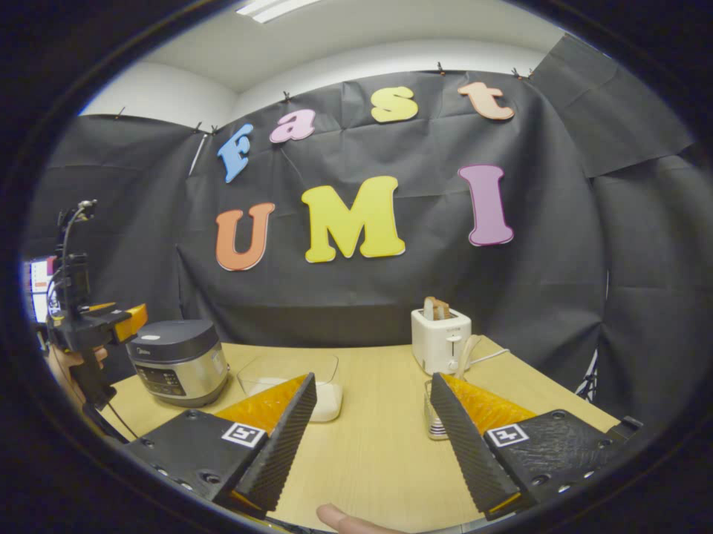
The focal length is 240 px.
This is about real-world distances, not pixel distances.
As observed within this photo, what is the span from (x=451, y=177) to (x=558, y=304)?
0.60m

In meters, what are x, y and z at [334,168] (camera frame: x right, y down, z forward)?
(-0.084, -0.423, 0.856)

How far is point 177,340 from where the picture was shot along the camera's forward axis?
37.4cm

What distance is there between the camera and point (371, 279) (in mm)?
807

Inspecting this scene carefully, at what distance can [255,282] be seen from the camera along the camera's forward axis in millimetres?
923

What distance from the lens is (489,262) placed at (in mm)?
704

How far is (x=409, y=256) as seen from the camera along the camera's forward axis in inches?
30.27

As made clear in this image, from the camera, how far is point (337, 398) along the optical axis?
399 millimetres

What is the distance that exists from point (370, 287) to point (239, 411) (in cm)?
73.2

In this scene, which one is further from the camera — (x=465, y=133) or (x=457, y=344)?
(x=465, y=133)

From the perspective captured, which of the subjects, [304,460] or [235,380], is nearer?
[304,460]

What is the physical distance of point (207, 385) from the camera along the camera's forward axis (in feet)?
1.29

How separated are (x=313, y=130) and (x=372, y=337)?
98.9 centimetres

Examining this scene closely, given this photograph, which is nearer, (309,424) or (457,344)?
(309,424)

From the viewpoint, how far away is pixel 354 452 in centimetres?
27.8

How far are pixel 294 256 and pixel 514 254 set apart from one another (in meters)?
0.77

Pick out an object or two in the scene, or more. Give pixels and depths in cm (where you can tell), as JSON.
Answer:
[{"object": "wooden table", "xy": [374, 444], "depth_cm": 29.6}, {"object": "holder", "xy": [435, 419]}, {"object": "cooker", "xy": [177, 359], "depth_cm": 35.2}]

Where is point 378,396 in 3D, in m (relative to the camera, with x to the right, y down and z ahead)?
(0.047, 0.324, 0.472)
